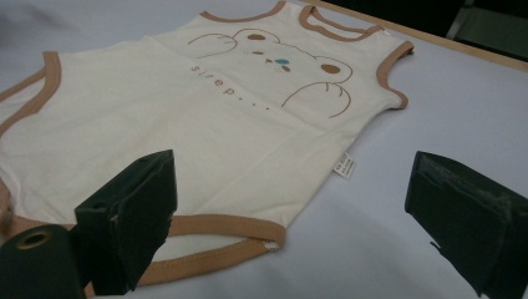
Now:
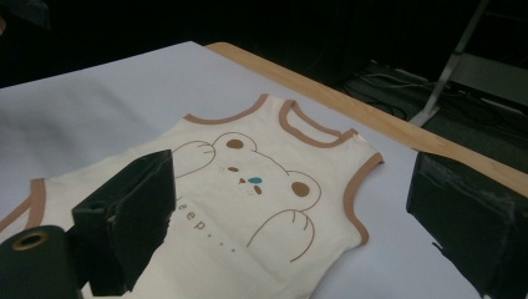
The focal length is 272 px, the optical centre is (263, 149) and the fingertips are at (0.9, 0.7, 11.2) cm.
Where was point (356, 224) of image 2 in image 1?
[393, 91]
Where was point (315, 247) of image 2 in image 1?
[354, 107]
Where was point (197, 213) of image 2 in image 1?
[225, 81]
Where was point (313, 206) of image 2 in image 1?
[346, 80]
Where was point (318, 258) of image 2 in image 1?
[358, 115]
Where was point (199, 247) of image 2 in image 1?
[231, 106]
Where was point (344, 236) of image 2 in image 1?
[383, 98]
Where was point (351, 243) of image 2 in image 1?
[392, 102]
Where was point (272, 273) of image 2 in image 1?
[311, 124]
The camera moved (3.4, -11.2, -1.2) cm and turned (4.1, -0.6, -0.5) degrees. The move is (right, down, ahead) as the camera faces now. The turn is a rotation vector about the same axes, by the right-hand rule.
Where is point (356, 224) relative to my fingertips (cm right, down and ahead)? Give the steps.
Match in image 1: (393, 91)
Lens distortion: small
Without the rotation = (393, 91) rotated by (-4.1, 0.6, 0.5) degrees = (395, 112)
Disparity in y = 112 - 224 = -112 px
Pixels from centre = 112 - 149 = -37 px
Depth = (focal length * move down - pixels from centre * move ahead) / disparity = (272 * (-11.2) - (-37) * (-1.2)) / (-112) = (-3046.4 - 44.4) / (-112) = -3090.8 / (-112) = 27.6 cm
Right of the camera = (x - centre x) * depth / focal length = (356 - 263) * 27.6 / 272 = 9.4 cm
Down from the camera = (y - centre y) * depth / focal length = (224 - 149) * 27.6 / 272 = 7.6 cm
Offset = (right, down, depth) - fingertips = (9.4, 7.6, 27.6) - (0.9, 0.7, 11.2) = (8.5, 6.9, 16.4) cm
Would the fingertips close on that exact spot? no
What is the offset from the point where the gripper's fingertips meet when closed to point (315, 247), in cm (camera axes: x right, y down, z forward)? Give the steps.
Match in image 1: (354, 107)
Lens distortion: small
Without the rotation = (354, 107) rotated by (-4.1, 0.6, 0.5) degrees = (357, 127)
Disparity in y = 127 - 247 = -120 px
Pixels from centre = 127 - 149 = -22 px
Depth = (focal length * move down - pixels from centre * move ahead) / disparity = (272 * (-11.2) - (-22) * (-1.2)) / (-120) = (-3046.4 - 26.4) / (-120) = -3072.8 / (-120) = 25.6 cm
Right of the camera = (x - centre x) * depth / focal length = (315 - 263) * 25.6 / 272 = 4.9 cm
Down from the camera = (y - centre y) * depth / focal length = (247 - 149) * 25.6 / 272 = 9.2 cm
Offset = (right, down, depth) - fingertips = (4.9, 9.2, 25.6) - (0.9, 0.7, 11.2) = (4.0, 8.5, 14.4) cm
Would the fingertips close on that exact spot? no
